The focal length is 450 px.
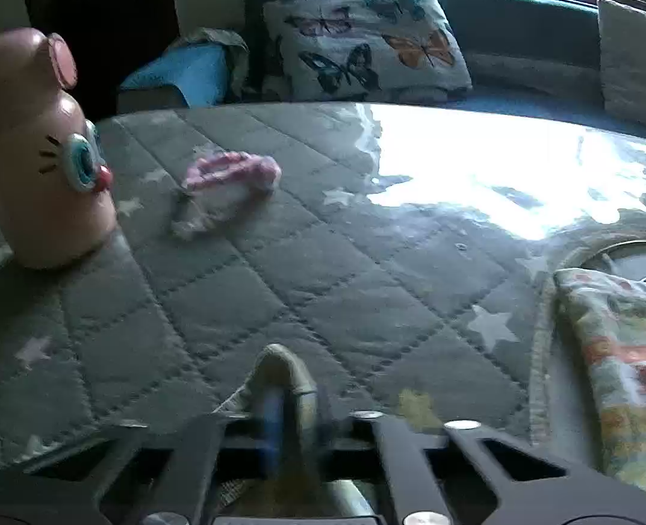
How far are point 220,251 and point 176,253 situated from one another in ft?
0.094

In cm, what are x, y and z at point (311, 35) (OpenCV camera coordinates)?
(-2.9, -75.7, 135.6)

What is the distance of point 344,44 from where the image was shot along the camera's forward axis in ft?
4.401

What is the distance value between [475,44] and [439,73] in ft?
1.120

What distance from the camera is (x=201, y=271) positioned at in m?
0.256

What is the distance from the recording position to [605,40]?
1.324 meters

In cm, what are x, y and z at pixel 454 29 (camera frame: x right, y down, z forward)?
(51.3, -90.0, 150.8)

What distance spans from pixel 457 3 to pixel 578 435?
5.656 feet

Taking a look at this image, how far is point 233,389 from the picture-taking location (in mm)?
191

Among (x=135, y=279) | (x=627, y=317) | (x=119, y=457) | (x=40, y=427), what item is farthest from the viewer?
(x=135, y=279)

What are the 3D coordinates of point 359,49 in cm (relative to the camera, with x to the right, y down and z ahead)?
(12.6, -69.4, 133.9)

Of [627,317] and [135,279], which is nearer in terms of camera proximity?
[627,317]

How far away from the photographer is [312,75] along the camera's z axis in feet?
4.390

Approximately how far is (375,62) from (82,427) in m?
1.399

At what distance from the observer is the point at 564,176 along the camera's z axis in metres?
0.328

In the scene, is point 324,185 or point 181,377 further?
point 324,185

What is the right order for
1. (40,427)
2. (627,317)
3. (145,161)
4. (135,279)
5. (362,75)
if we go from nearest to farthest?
(40,427) → (627,317) → (135,279) → (145,161) → (362,75)

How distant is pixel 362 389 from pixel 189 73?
4.143 feet

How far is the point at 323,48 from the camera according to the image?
4.398 ft

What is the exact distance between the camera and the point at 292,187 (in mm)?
324

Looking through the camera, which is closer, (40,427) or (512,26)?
(40,427)

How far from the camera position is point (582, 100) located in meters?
1.500

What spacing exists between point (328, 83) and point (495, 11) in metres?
0.775
